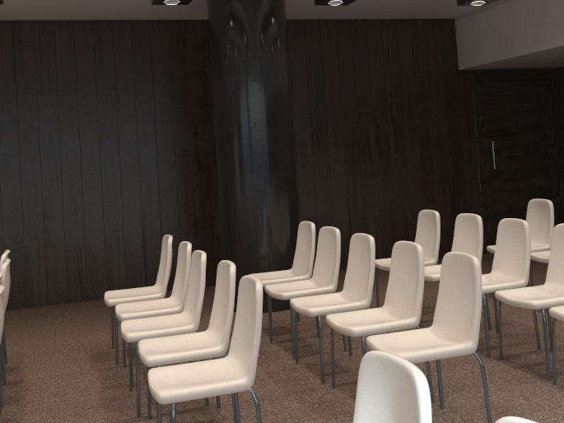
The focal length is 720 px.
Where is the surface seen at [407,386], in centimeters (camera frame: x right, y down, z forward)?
(34, 47, 206)

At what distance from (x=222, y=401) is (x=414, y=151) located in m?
5.55

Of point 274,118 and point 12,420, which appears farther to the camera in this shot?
point 274,118

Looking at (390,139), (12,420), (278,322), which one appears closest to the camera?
(12,420)

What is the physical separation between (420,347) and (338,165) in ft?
17.7

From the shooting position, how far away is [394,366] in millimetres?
2121

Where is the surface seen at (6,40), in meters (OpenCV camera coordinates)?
(-3.03, -1.87, 7.72)

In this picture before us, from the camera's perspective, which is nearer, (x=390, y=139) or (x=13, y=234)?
(x=13, y=234)

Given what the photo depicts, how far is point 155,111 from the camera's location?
829 centimetres

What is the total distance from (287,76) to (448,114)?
3.24 metres

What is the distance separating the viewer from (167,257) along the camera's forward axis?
570cm

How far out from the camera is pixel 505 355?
5176 mm

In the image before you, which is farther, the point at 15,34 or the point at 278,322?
the point at 15,34

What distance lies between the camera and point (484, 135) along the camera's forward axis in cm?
973

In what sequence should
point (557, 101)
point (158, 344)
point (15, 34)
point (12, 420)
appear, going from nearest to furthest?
point (158, 344) → point (12, 420) → point (15, 34) → point (557, 101)

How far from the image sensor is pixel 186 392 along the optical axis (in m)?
3.33

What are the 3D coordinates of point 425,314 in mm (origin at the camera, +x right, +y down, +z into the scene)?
(1260, 895, 6531)

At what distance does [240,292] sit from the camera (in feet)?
12.4

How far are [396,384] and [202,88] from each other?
6730 mm

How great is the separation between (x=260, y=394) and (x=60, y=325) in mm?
3062

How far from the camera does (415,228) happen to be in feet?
31.0

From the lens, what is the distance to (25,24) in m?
7.77

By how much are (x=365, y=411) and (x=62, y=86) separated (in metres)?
6.60
